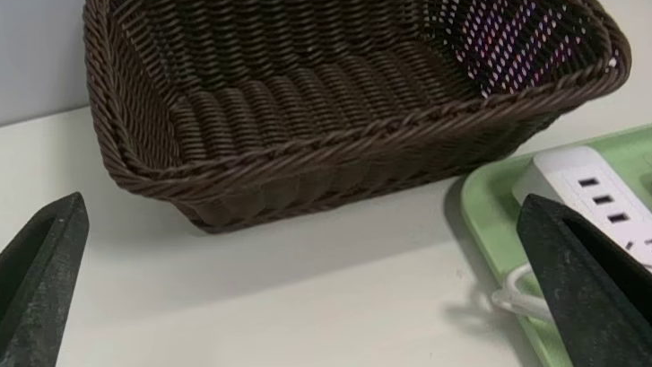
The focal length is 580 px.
1. How far are pixel (548, 213) and the empty dark basket at (346, 69) from each other? Use a full sentence.
A straight line from pixel (548, 213) to the empty dark basket at (346, 69) would be 369 mm long.
2. What distance separates the empty dark basket at (346, 69) from the camera? Use a full sentence.
The empty dark basket at (346, 69) lies at roughly 471 mm from the camera.
3. Determine the distance from pixel (506, 37) to pixel (132, 182). Use a full sentence.
A string stretched from pixel (506, 37) to pixel (132, 182) would measure 280 mm.
4. Report the depth value at pixel (647, 5). Use a full sentence.
Pixel (647, 5) has a depth from the camera of 529 mm.
